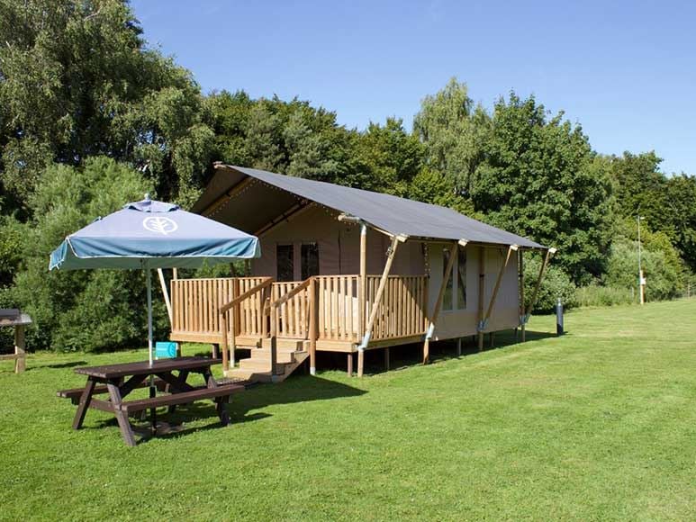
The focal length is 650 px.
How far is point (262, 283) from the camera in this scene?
457 inches

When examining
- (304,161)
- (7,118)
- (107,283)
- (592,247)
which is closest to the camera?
(107,283)

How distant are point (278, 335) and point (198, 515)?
767cm

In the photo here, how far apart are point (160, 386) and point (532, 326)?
17.4 metres

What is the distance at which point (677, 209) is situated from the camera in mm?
63718

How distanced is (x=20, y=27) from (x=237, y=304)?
55.3 feet

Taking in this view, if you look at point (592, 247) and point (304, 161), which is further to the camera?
point (592, 247)

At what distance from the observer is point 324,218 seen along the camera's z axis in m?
14.6

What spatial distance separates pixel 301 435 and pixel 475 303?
9.46 metres

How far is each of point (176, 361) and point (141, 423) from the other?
81 cm

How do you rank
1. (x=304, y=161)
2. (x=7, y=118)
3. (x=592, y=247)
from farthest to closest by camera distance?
1. (x=592, y=247)
2. (x=304, y=161)
3. (x=7, y=118)

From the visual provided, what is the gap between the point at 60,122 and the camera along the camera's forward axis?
912 inches

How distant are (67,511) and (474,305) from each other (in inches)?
475

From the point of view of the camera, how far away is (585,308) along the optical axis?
119 ft

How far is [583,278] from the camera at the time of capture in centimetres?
3976

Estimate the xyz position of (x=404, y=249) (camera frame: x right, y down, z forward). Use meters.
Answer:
(1.24, -0.25, 14.22)

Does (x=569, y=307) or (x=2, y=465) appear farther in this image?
(x=569, y=307)

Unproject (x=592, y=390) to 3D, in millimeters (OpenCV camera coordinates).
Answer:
(3765, 1993, 9936)

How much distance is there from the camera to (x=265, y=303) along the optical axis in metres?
12.1

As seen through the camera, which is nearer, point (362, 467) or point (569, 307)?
point (362, 467)

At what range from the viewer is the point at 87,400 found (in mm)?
7280

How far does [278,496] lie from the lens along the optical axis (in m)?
5.10

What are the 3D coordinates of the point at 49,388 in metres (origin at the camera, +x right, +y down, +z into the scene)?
(-4.70, 2.01, 10.41)
